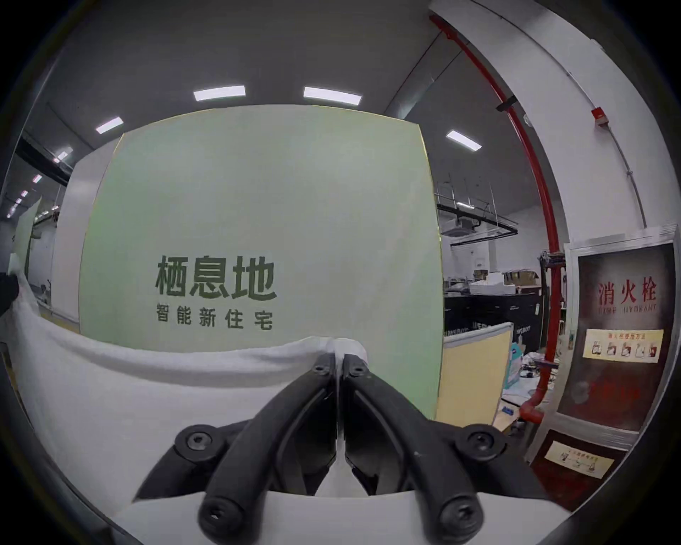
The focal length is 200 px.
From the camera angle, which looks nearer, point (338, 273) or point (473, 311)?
point (338, 273)

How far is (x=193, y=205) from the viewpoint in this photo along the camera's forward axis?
386mm

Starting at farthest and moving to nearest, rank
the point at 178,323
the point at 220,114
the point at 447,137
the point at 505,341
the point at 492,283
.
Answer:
the point at 447,137
the point at 492,283
the point at 505,341
the point at 220,114
the point at 178,323

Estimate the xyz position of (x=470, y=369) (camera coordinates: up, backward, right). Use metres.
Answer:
(-0.317, -0.520, 0.423)

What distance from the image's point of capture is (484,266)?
5847 millimetres

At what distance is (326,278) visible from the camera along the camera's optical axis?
1.417 feet

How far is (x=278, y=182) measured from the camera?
43.5 centimetres

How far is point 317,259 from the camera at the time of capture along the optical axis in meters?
0.433

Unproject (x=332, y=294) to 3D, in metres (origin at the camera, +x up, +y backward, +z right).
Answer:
(-0.047, -0.430, -0.018)

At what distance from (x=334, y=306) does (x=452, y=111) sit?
14.914 feet

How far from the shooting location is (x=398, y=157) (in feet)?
1.660

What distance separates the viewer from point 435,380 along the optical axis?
452 mm

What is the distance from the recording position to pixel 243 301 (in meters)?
0.392

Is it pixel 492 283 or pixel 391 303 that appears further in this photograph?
pixel 492 283

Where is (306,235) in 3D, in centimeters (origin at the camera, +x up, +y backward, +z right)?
(8.3, -43.4, -7.4)

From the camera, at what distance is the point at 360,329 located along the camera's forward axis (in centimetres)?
43.2

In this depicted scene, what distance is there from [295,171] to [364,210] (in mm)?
195

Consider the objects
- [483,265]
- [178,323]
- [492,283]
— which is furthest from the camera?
[483,265]

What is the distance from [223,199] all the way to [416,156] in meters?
0.550

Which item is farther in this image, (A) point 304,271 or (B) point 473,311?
(B) point 473,311

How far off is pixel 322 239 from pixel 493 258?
7.828 m

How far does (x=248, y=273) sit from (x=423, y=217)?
0.453 meters

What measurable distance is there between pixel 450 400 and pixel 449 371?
0.112 m
